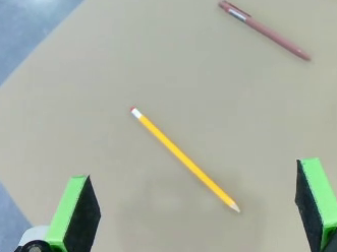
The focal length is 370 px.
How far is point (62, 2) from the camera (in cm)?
161.0
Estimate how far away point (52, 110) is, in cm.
47.4
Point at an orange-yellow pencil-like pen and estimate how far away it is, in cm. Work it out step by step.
Location: (185, 159)
Opposite edges: (131, 108), (239, 211)
Size in pixels = √((239 − 131)² + (211 − 108)²) = 149 px
Actual size ≈ 18.2 cm
Distance from the camera = focal length × actual size ÷ size in pixels = 370 × 18.2 ÷ 149 = 45.2 cm
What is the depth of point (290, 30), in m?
0.474
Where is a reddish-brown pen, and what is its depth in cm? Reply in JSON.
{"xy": [264, 31], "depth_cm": 47.3}
